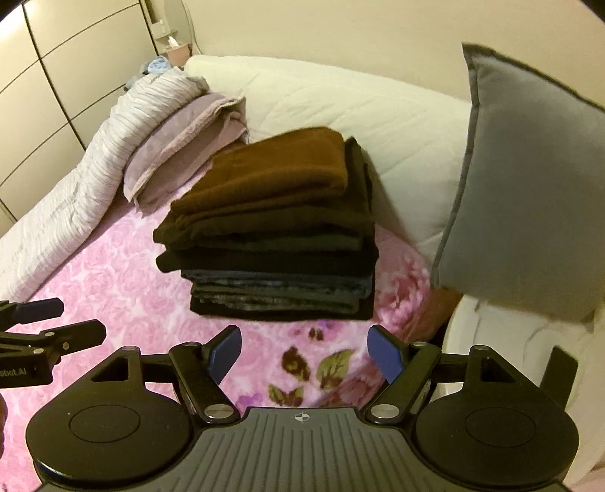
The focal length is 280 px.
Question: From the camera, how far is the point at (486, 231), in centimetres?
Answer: About 37.1 centimetres.

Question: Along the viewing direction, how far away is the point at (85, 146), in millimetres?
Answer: Somewhere near 1325 millimetres.

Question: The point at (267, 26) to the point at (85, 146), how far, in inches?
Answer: It comes to 57.5 inches.

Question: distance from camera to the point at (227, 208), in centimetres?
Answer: The point at (227, 208) sits about 36.7 centimetres away.

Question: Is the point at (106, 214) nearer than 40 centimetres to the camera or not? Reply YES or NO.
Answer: NO

